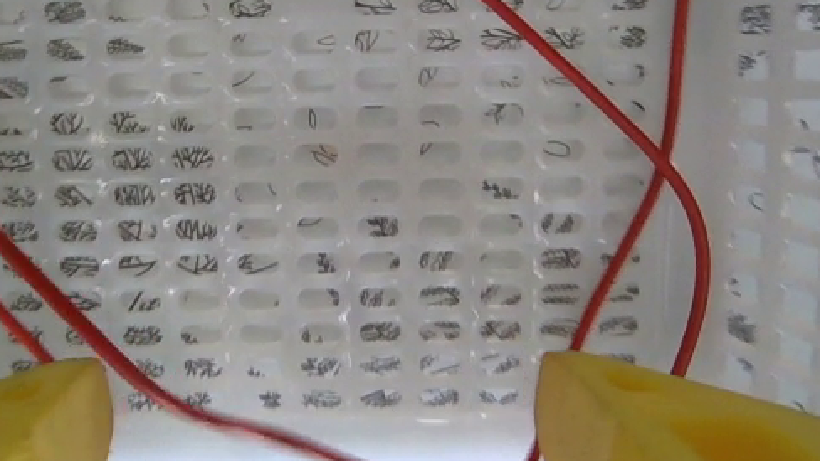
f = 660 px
How far must the end effector move forward until its tips are level with the white basket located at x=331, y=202?
Options: 0.19 m | 0.30 m | 0.12 m | 0.08 m
=> 0.08 m
